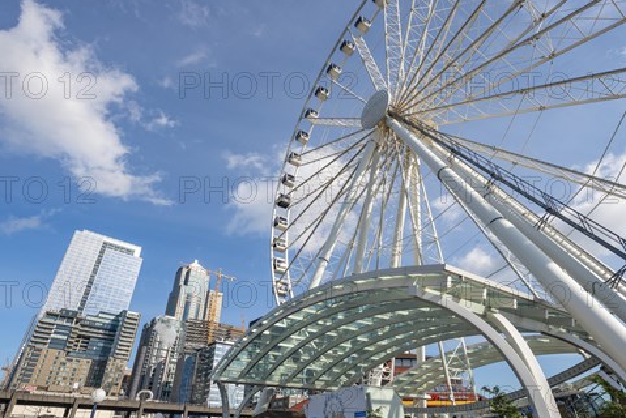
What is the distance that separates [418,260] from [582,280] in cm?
986

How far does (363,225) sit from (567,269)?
11.9m

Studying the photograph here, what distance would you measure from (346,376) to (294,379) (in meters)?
4.08

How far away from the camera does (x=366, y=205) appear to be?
73.3 feet

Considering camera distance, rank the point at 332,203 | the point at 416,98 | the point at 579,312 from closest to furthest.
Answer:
1. the point at 579,312
2. the point at 416,98
3. the point at 332,203

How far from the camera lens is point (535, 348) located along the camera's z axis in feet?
79.9

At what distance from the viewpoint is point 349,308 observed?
18.8 metres

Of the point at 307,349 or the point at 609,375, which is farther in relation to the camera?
the point at 307,349

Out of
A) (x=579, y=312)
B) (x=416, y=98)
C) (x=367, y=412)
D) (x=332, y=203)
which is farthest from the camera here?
(x=332, y=203)

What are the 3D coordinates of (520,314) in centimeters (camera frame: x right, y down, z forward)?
(796, 404, 1566)

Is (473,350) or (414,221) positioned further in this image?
(473,350)

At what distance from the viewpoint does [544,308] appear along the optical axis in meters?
15.1

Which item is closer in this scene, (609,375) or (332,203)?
(609,375)

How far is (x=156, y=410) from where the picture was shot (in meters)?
72.6

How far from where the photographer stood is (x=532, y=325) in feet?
49.8

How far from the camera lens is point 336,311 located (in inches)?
748

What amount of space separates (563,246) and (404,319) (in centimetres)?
822

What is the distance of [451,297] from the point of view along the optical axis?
1459 centimetres

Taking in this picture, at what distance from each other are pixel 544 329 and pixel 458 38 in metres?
12.1

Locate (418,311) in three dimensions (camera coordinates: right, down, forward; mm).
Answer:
(4779, 4643, 18390)

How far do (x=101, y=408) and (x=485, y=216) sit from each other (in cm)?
7572

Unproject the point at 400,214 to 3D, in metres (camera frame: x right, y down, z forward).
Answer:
(4.80, 0.35, 22.56)

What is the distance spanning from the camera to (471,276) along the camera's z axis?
14.3 m
